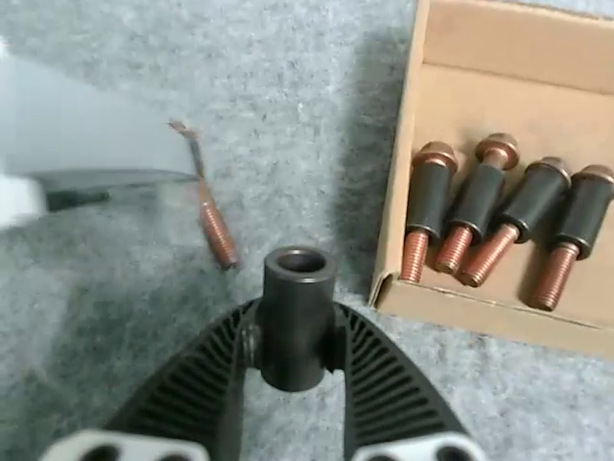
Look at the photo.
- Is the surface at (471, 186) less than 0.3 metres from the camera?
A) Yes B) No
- A
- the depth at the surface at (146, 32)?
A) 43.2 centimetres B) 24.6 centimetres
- B
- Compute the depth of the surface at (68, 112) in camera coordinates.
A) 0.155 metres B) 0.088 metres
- B
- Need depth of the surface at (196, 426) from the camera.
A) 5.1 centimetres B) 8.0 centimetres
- B
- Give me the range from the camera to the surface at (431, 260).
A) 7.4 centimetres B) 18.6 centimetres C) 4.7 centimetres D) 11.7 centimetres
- B
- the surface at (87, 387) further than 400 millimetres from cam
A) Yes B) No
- B
